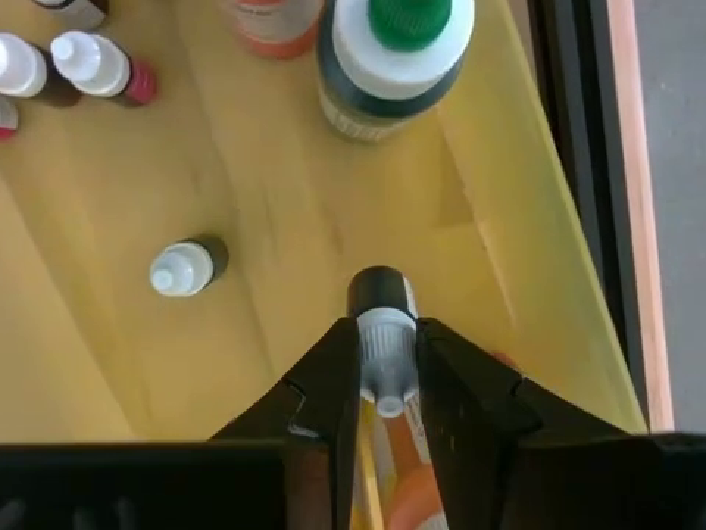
Question: Is the small bottle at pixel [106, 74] down or up from the white cap at pixel [181, 267] as it appears in the image?
1: up
2: down
Answer: 1

Question: Is the white cap at pixel [181, 267] narrow enough to fit between fingers with a 10mm opening?
1: Yes
2: No
Answer: 2

Question: Which way does the green cap at pixel [397, 28] have to go in the picture to reach the white cap at pixel [181, 267]? Up or down?
1: down
2: up
Answer: 1

Question: Determine whether the small bottle must move left or right to become horizontally centred in the image.
1: right
2: left
Answer: 1

